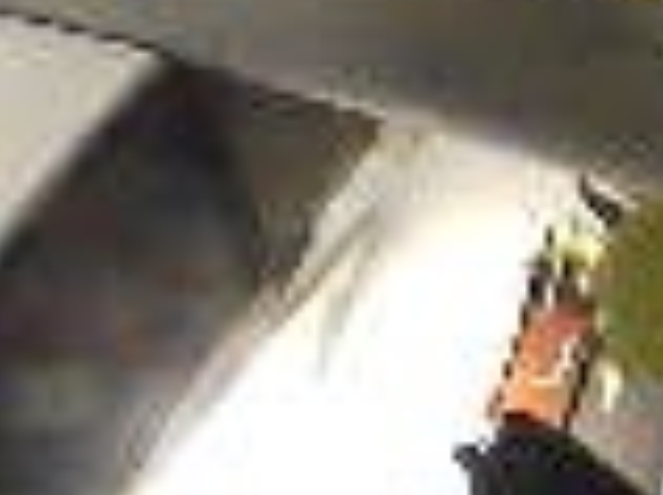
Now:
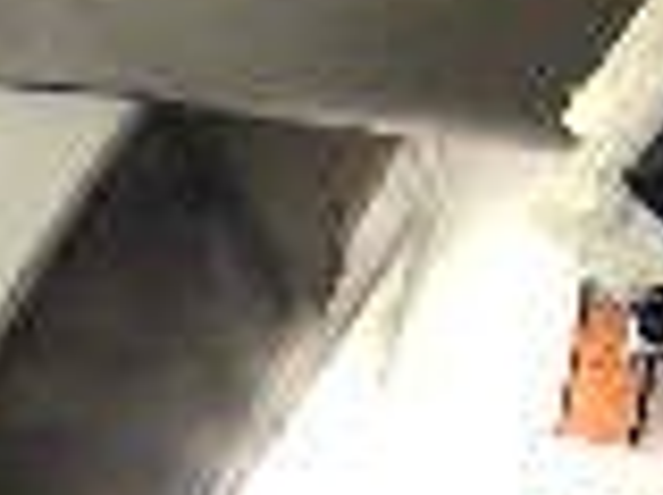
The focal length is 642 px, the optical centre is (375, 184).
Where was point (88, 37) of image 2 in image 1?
out of view
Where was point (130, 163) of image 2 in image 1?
[138, 116]
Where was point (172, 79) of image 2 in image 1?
[196, 42]
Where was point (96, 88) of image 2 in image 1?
[119, 38]
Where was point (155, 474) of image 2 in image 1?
[110, 415]
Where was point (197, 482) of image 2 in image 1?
[146, 429]
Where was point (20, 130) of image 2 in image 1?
[38, 66]
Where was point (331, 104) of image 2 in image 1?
[341, 88]
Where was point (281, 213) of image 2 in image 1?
[265, 187]
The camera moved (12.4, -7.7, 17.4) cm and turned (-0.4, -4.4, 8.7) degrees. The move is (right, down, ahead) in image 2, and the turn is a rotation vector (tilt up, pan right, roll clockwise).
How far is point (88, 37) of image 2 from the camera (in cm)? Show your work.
Same point in image 1: out of view, so can't triangulate
Depth by eye ≈ 202.1 cm
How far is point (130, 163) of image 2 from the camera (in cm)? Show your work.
Same point in image 1: (138, 116)
Lens distortion: too large to triangulate
Depth by eye ≈ 196.2 cm
